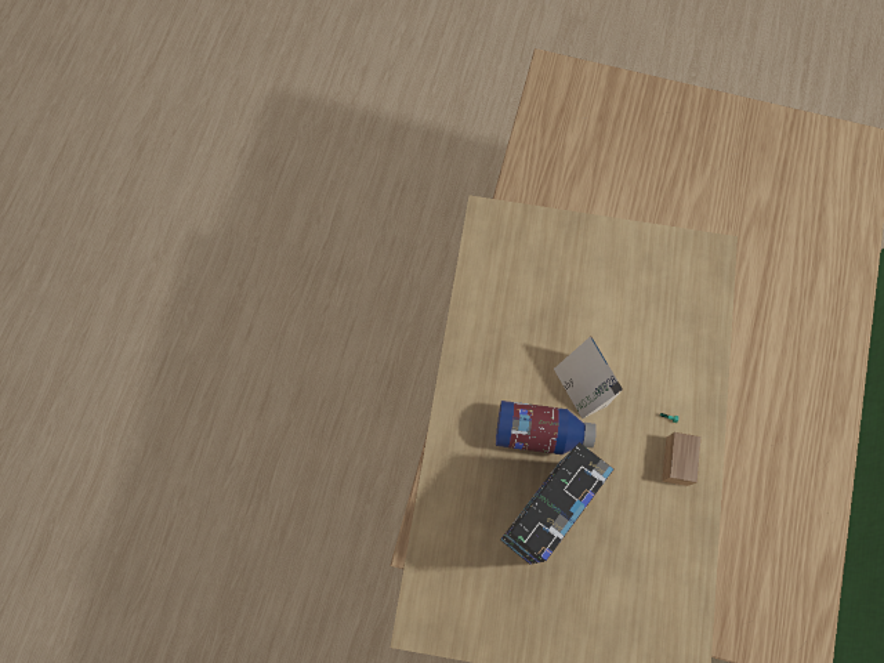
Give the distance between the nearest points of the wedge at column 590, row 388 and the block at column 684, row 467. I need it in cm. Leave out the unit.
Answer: 8.1
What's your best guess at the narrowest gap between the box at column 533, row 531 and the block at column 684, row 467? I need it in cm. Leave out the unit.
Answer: 9.0
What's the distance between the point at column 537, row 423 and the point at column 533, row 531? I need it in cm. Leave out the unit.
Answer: 16.0
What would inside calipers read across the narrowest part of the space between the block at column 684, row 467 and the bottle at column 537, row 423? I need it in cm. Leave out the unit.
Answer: 9.2
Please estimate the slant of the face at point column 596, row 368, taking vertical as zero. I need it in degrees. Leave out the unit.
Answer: 22
